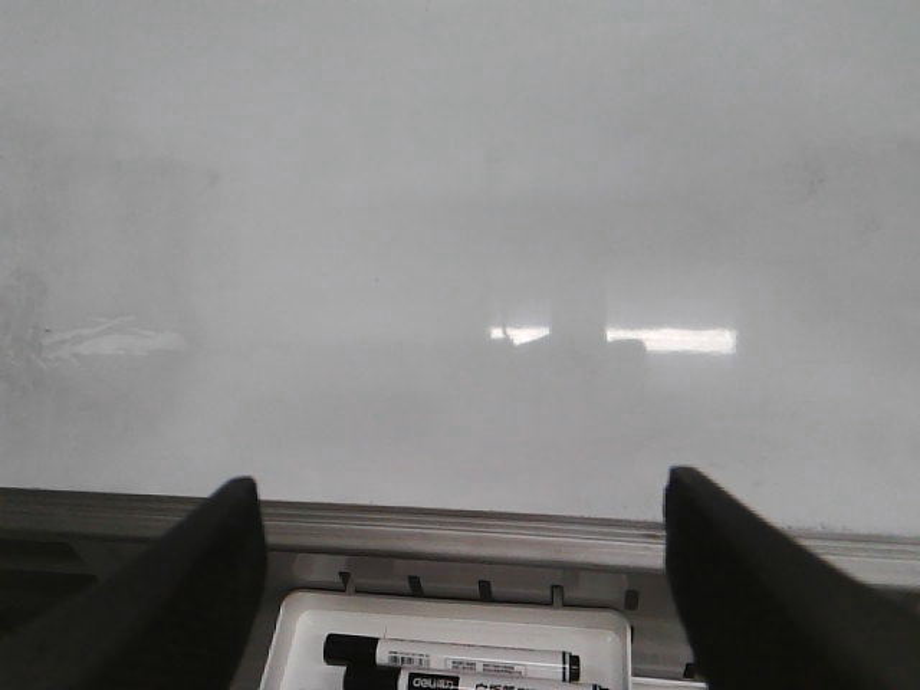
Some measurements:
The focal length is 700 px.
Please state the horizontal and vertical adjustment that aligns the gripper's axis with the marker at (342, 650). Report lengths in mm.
left: 67 / down: 239
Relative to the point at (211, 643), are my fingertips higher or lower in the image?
higher
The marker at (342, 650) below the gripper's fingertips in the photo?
yes
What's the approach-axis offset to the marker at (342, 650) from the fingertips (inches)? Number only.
8.4
